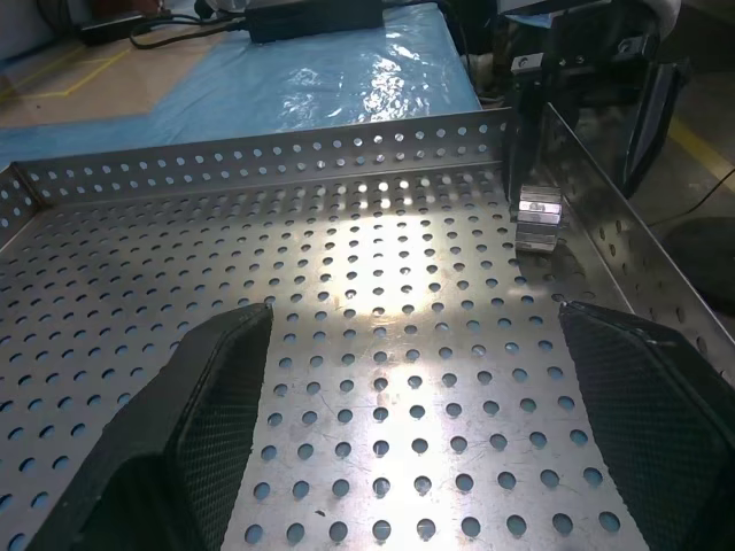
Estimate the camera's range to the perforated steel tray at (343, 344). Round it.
9 in.

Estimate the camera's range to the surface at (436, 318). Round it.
9 in.

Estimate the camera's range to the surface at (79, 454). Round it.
7 in.

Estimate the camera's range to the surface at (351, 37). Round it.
26 in.

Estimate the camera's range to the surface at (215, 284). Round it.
10 in.

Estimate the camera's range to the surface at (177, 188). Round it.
14 in.

